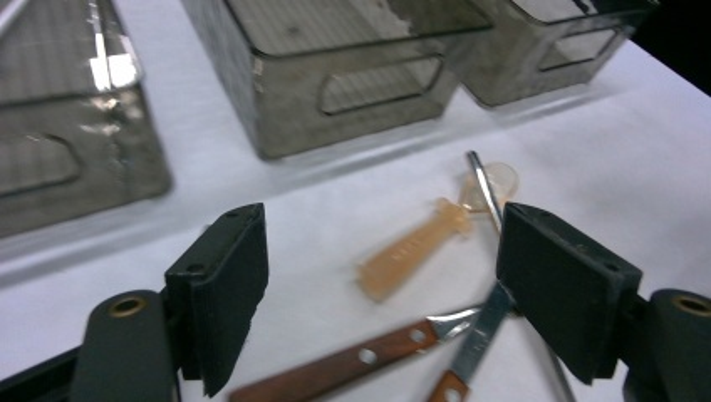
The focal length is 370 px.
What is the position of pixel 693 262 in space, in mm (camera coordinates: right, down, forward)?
(232, 42, 248)

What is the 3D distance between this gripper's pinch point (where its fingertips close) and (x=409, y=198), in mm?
122

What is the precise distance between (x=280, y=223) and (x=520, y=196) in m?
0.16

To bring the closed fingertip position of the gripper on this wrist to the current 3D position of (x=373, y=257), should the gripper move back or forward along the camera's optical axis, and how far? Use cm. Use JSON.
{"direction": "forward", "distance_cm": 7.5}

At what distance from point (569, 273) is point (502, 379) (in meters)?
0.13

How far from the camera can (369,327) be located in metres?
0.18

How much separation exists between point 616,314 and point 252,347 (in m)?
0.14

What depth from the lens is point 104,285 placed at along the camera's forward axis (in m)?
0.17

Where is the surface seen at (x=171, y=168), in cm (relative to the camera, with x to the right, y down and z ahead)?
(-10.7, -1.9, 21.2)

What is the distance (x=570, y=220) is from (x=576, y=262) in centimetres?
20.4

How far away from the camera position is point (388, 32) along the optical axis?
1.039ft

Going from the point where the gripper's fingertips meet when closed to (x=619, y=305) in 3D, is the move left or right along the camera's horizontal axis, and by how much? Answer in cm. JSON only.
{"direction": "right", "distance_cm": 3.9}

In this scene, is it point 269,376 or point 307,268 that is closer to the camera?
point 269,376

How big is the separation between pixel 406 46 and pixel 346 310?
5.69 inches

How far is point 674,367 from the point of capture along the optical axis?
0.05 meters

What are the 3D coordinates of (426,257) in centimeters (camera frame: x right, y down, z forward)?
(4.0, 3.1, 20.4)

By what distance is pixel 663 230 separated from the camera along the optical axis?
0.26 m

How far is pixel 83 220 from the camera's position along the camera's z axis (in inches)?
7.22

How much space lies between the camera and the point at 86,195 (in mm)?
171

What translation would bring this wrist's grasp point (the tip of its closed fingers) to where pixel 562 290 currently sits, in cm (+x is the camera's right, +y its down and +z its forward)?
(3.4, 1.1, -3.7)

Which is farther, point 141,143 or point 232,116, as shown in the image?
point 232,116

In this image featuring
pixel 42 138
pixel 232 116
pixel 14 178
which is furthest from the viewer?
pixel 232 116

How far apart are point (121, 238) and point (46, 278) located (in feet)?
0.11

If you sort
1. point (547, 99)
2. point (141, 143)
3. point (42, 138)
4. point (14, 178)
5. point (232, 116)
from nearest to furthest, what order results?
1. point (42, 138)
2. point (141, 143)
3. point (14, 178)
4. point (232, 116)
5. point (547, 99)

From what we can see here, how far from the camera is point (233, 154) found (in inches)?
8.88

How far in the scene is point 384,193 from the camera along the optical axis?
0.758ft

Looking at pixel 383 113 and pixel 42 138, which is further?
pixel 383 113
